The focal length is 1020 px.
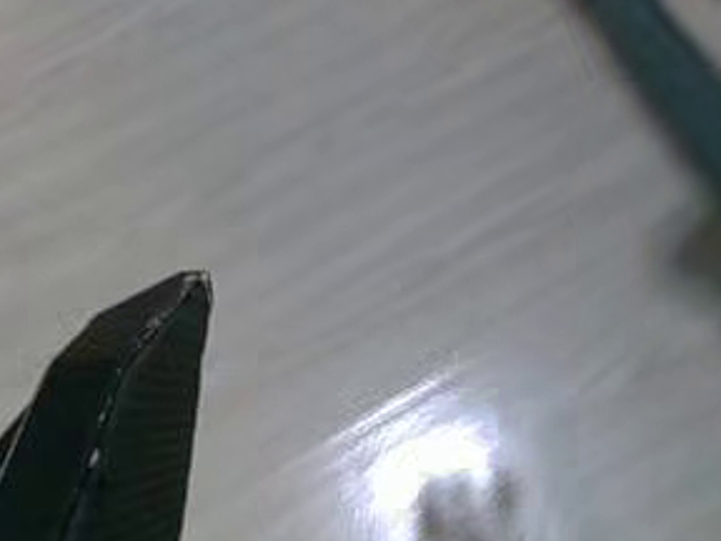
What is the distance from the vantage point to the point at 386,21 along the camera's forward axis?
2.689ft

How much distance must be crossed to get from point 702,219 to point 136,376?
74.7 centimetres

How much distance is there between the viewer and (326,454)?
735mm

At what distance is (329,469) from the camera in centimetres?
73.3

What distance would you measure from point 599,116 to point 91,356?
75.1 cm

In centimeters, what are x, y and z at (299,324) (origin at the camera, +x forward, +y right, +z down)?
(76.5, -4.4, 3.9)

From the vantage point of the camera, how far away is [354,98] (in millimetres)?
811

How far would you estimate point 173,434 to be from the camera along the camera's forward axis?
0.322 feet

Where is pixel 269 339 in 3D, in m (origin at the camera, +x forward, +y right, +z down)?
(0.764, -0.066, 0.050)

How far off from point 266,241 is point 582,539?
316mm

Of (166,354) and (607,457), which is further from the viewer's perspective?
(607,457)

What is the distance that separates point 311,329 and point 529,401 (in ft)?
0.55

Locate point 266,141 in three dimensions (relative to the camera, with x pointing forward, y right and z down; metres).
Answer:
(0.809, -0.074, -0.104)

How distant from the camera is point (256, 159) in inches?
31.76

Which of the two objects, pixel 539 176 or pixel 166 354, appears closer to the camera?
pixel 166 354

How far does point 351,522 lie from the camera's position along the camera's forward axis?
2.366 ft

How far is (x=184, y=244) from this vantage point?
31.37 inches

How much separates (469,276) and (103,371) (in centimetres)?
68.3

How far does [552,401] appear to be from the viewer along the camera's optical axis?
2.398 ft

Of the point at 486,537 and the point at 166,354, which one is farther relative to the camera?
the point at 486,537

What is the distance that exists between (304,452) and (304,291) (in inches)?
4.63
